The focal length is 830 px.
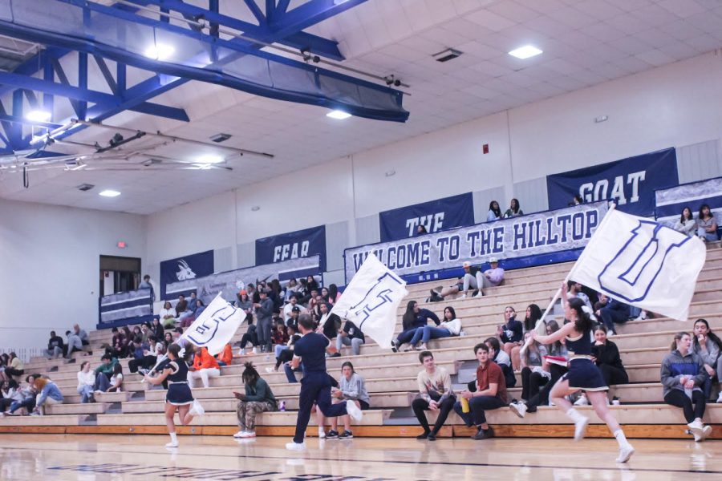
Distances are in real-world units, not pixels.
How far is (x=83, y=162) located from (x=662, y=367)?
16345 mm

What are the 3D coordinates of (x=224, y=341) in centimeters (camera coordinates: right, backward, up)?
(-245, -1487, -182)

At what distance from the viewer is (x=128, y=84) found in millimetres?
19500

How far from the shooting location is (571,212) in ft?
56.9

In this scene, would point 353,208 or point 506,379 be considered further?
point 353,208

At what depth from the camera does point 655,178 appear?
18125mm

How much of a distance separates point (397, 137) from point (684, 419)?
46.5 feet

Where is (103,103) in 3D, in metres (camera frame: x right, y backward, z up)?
(-5.55, -17.88, 2.94)

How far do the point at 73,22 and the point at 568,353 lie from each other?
857 centimetres

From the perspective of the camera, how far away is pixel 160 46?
525 inches

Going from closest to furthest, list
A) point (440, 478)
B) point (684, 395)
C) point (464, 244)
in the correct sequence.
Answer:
point (440, 478) → point (684, 395) → point (464, 244)

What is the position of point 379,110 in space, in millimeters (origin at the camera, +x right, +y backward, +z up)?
(385, -16984, 2665)

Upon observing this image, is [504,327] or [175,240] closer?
[504,327]

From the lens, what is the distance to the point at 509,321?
533 inches

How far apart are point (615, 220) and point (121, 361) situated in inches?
686

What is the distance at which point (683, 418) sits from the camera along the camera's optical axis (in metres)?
9.88

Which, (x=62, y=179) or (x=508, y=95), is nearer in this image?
(x=508, y=95)

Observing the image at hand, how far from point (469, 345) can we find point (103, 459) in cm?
655

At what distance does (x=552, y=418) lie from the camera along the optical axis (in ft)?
35.7

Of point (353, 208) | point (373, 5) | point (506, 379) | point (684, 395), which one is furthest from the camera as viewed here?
point (353, 208)

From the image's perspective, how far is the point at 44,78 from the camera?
59.4ft

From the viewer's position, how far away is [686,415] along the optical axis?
9625 mm

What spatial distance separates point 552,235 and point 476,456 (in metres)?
9.40
